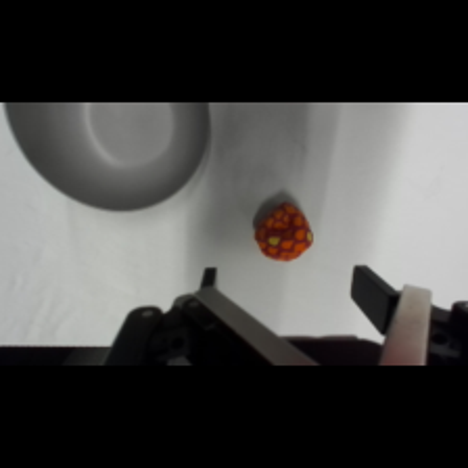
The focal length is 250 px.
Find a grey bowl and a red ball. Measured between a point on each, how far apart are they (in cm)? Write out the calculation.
Grey bowl: pixel (109, 151), depth: about 28.5 cm
Red ball: pixel (285, 232), depth: about 27.1 cm
Offset in the image plane: about 21.6 cm
Depth offset = 28.5 - 27.1 = 1.4 cm
Straight-line distance = sqrt(offset in the image plane^2 + depth offset^2) = sqrt(21.6^2 + 1.4^2) = 21.6 cm
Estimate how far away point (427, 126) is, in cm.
29.3
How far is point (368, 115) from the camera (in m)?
0.287
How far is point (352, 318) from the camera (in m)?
0.381
